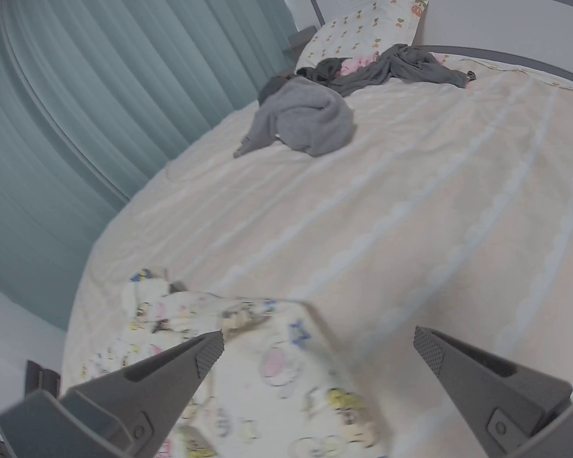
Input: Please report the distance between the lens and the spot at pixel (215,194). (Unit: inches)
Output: 16.5 inches
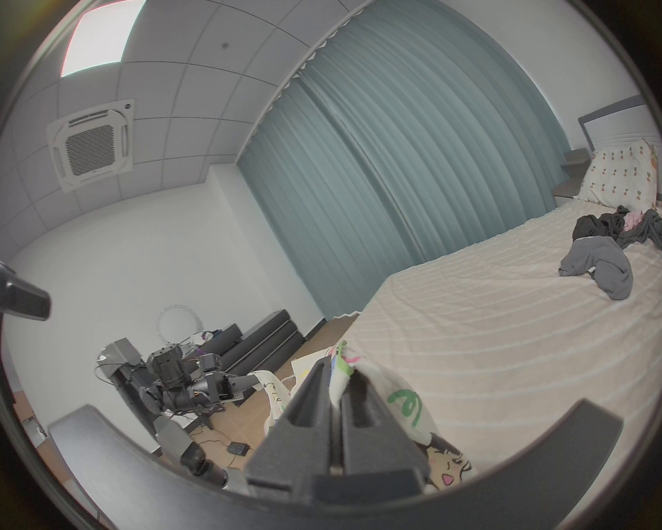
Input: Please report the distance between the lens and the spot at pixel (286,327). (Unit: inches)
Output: 85.4 inches
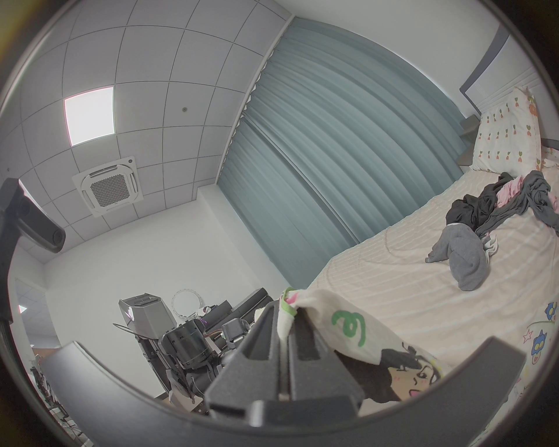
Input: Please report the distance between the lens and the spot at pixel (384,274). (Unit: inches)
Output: 25.9 inches
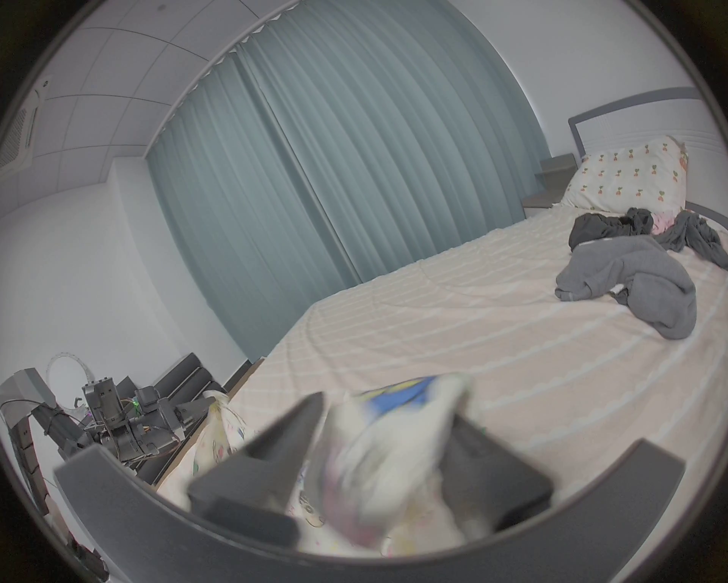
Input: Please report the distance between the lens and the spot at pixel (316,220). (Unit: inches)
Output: 51.4 inches
